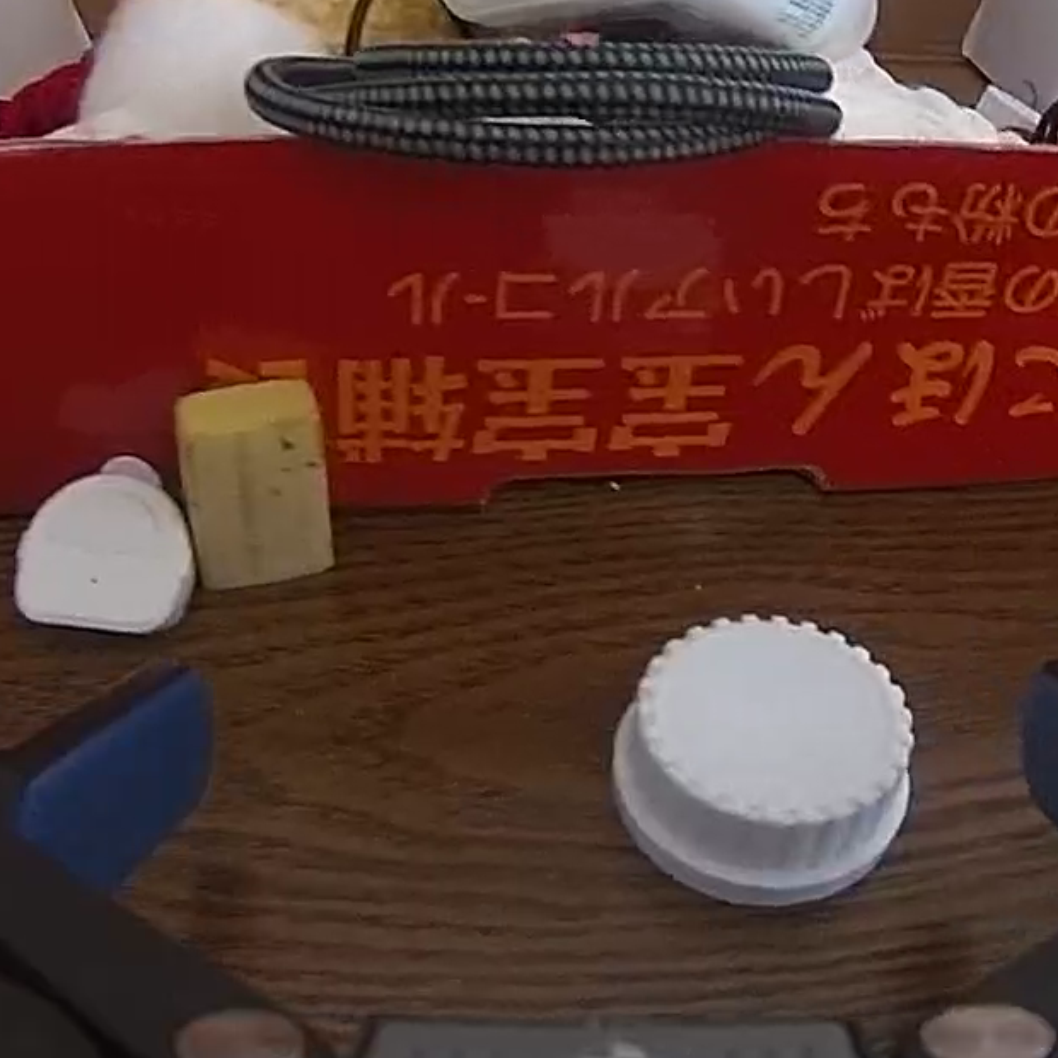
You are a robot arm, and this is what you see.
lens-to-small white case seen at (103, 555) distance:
18.3 cm
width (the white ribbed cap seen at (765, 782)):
3.9 cm
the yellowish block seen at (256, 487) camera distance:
18.6 cm
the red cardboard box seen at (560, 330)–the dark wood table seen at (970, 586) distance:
8.3 cm
